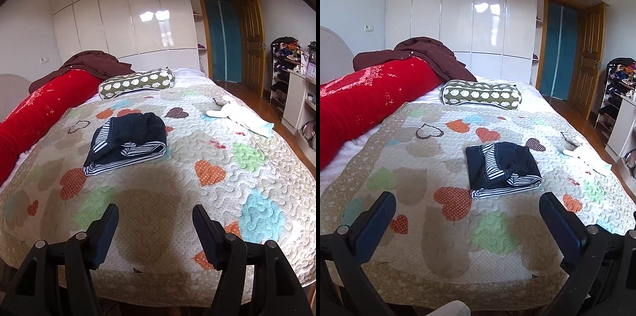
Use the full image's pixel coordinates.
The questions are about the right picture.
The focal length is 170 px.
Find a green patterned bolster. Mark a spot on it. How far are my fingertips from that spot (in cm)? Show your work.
Where the fingertips would meet: at (467, 187), depth ≈ 13.1 cm
Green patterned bolster: at (481, 95), depth ≈ 82.7 cm
Ahead = object depth − fingertip depth = 82.7 − 13.1 = 69.6 cm
Right of the fingertips ≈ 6.8 cm
Down from the fingertips ≈ -27.0 cm
Straight-line distance = √(ahead² + right² + down²) = √(69.6² + 6.8² + (-27.0)²) = 75.0 cm
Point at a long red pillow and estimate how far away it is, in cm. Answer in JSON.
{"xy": [339, 114], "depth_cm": 42.9}
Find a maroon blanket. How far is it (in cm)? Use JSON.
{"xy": [425, 52], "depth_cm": 92.1}
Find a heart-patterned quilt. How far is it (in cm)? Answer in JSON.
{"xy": [420, 222], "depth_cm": 30.0}
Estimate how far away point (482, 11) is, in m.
1.728
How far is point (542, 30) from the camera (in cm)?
222.2
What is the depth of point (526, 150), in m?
0.434
